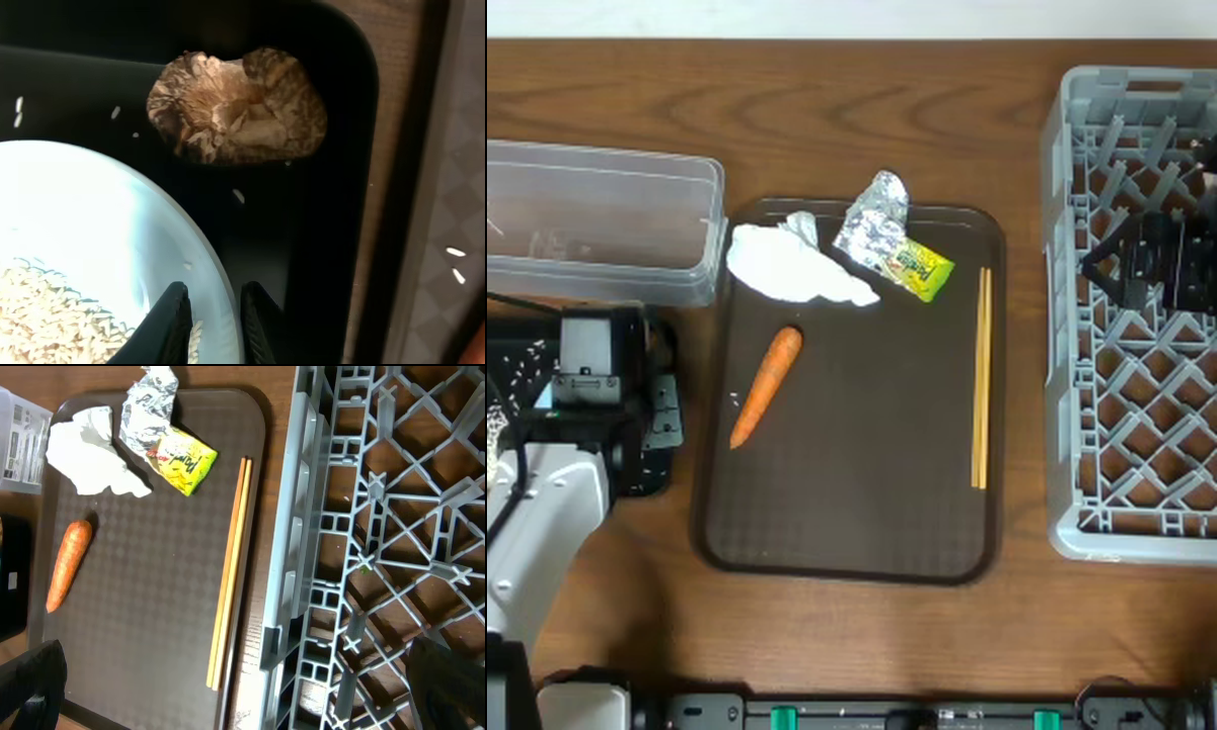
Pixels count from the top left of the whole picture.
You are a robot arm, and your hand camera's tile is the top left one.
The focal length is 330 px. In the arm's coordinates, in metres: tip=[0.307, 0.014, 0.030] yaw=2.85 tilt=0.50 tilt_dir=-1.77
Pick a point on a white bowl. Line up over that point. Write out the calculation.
White bowl: at (61, 223)
Where the gripper would land: (211, 297)
Error right in the image: about -0.054 m
Error up in the image: about 0.019 m
Image right, in the arm's axes = (cos(yaw), sin(yaw)) = (cos(2.85), sin(2.85)) = (-0.958, 0.287)
Image up, in the arm's axes = (-sin(yaw), cos(yaw)) = (-0.287, -0.958)
Move = error right * image right + error up * image up = -0.054 * (-0.958, 0.287) + 0.019 * (-0.287, -0.958) = (0.046, -0.034) m
Goal = tip + move = (0.307, 0.014) + (0.046, -0.034) = (0.353, -0.020) m
Length of the move = sqrt(0.046^2 + (-0.034)^2) = 0.057 m
Lined up before moving (within 0.02 m)? 0.057 >= 0.02, so no
